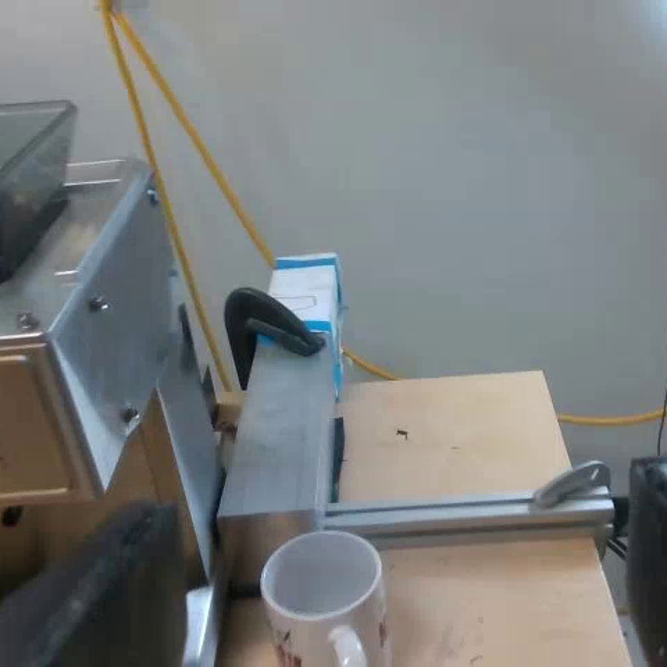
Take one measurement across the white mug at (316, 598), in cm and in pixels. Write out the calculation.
Physical size ≈ 8.1 cm
Endpoints: (261, 598), (385, 598)
Size in the image = 385 - 261 = 124 px
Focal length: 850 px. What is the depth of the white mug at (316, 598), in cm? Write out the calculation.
Depth = focal length * physical size / size in the image = 850 * 8.1 / 124 = 55.5 cm
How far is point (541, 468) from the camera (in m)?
0.786
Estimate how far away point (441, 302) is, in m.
1.312
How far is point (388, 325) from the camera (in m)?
1.331
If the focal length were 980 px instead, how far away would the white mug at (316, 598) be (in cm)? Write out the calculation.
Depth = focal length * physical size / size in the image = 980 * 8.1 / 124 = 64.0 cm
